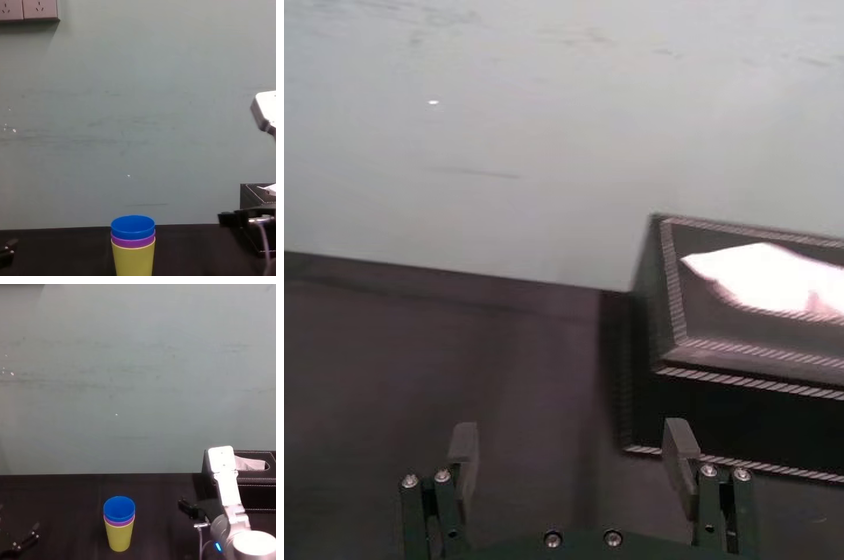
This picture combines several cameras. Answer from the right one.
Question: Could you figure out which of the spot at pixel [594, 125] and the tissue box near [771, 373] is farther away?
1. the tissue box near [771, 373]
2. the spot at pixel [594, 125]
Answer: 2

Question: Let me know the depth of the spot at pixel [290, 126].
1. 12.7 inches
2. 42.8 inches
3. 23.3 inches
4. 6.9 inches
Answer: 3

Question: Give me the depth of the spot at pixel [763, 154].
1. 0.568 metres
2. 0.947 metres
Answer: 1

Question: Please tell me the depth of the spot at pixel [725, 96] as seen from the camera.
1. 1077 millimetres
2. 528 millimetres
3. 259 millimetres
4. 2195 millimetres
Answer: 2

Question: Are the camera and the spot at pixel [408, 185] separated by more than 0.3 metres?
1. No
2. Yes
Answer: 2

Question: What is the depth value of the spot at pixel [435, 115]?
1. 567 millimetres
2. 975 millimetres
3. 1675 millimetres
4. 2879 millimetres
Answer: 1

